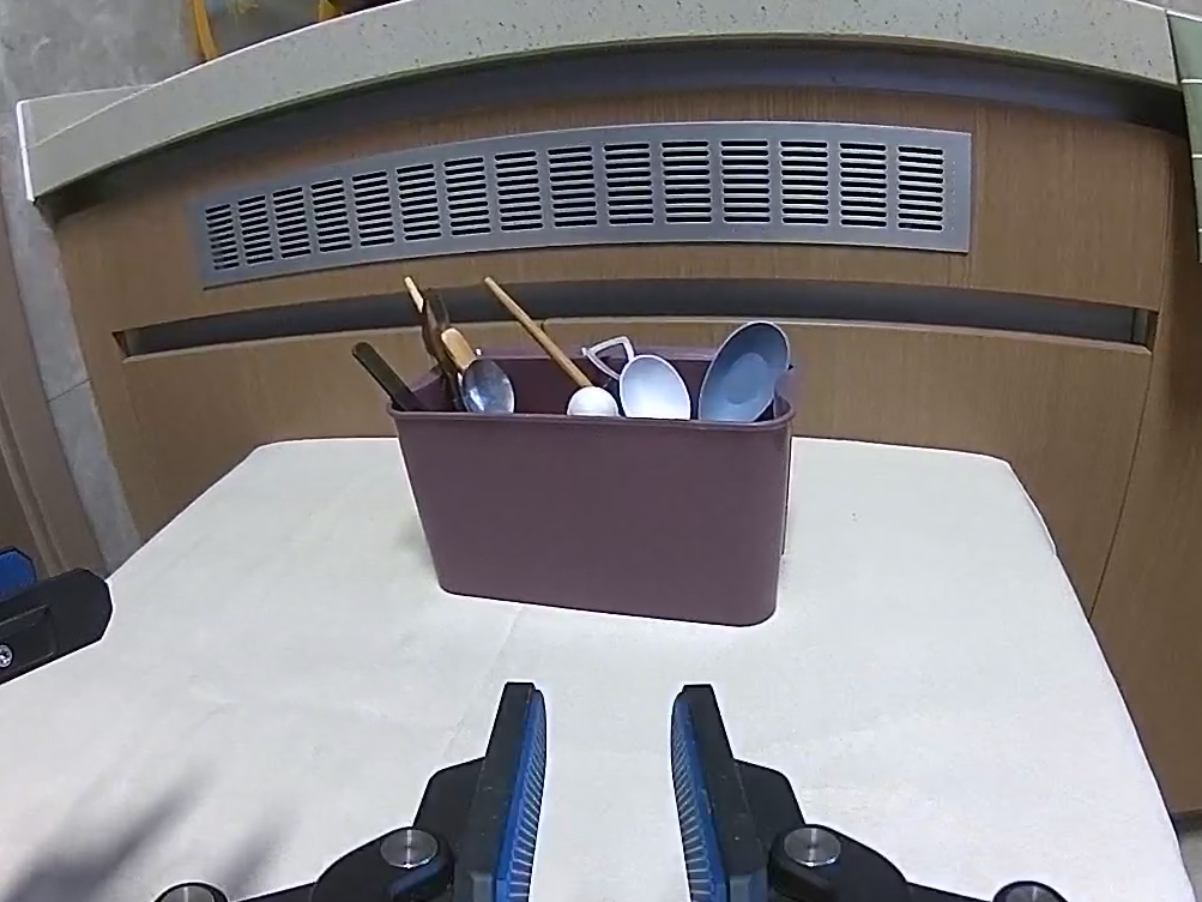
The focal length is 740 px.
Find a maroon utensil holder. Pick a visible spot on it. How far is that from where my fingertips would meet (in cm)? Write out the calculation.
Where the fingertips would meet: at (611, 720), depth ~ 12.9 cm
Maroon utensil holder: at (640, 517), depth ~ 32.7 cm
Forward = object depth - fingertip depth = 32.7 - 12.9 = 19.8 cm
Right of the fingertips ~ 1.4 cm
Down from the fingertips ~ -3.6 cm
Straight-line distance = sqrt(forward**2 + right**2 + down**2) = sqrt(19.8**2 + 1.4**2 + (-3.6)**2) = 20.2 cm
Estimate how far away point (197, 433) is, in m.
0.626
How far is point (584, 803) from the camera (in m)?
0.261
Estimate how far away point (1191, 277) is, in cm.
37.6
